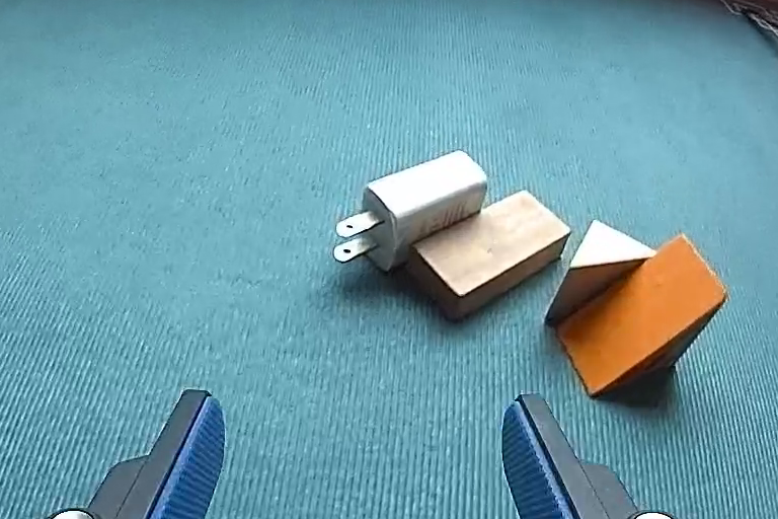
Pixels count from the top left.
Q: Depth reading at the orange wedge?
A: 20 centimeters
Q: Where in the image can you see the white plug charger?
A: (424, 210)
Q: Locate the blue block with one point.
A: no blue block visible
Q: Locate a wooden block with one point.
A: (491, 251)
